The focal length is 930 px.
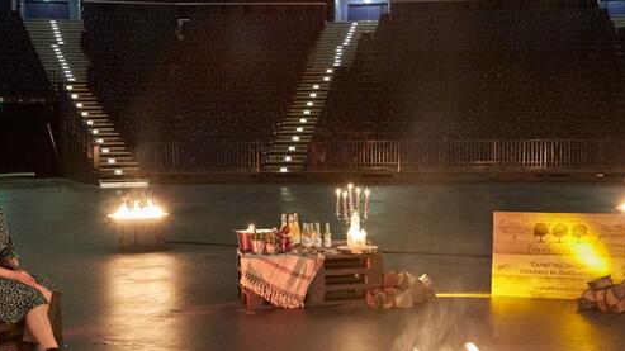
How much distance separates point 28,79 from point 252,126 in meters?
8.11

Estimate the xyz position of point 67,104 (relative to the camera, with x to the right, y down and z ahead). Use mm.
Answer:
(-7858, -2265, 30702)

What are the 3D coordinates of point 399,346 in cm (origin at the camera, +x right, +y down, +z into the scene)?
(68, 133, 712)

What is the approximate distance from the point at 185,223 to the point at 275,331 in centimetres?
908

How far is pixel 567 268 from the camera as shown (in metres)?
8.83

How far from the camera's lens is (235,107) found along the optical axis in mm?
32017

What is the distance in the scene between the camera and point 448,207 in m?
19.1

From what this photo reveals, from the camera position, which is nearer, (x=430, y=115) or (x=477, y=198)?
(x=477, y=198)

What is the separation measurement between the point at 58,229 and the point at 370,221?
17.5 ft

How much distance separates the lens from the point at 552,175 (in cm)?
2719

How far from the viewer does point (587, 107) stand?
2966 centimetres

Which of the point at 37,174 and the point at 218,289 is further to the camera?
the point at 37,174

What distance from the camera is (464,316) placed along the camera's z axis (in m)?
8.22

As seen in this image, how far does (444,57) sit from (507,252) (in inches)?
990

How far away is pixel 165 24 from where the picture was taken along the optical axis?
128 feet

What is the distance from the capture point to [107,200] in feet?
71.6

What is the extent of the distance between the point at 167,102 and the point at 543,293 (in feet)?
80.7

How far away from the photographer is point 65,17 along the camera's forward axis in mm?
42256

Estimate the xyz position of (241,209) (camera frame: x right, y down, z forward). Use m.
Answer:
(-1.46, 0.71, 19.29)

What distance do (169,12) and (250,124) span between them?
11952mm

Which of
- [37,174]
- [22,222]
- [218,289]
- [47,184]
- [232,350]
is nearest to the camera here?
[232,350]

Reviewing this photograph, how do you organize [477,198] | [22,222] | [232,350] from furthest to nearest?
1. [477,198]
2. [22,222]
3. [232,350]
